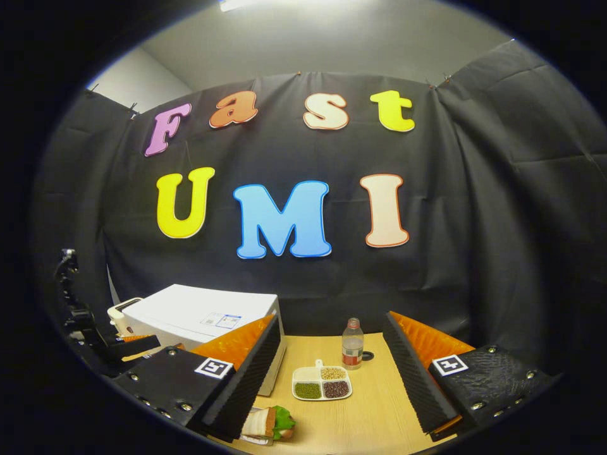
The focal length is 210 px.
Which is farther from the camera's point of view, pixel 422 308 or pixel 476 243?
pixel 422 308

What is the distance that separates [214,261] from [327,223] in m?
0.45

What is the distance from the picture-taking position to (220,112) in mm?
701

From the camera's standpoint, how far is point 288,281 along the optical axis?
27.19 inches

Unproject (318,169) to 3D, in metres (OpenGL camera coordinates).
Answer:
(0.049, 0.232, -0.689)

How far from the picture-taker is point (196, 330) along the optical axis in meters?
0.34

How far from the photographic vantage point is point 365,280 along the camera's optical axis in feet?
2.19

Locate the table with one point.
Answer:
[365, 411]

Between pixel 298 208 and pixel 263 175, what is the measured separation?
0.19 m

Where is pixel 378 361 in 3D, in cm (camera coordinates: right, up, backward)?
(20.8, -46.0, -45.0)

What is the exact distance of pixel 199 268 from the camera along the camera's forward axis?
709mm

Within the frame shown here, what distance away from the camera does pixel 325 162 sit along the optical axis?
68.7 cm

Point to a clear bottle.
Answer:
[353,344]

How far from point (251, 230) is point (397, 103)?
0.87 meters

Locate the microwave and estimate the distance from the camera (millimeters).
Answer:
[201,319], 390 millimeters

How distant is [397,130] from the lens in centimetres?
66.7

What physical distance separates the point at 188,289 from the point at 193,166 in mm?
533

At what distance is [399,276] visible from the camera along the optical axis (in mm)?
652

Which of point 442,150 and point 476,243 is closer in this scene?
point 476,243
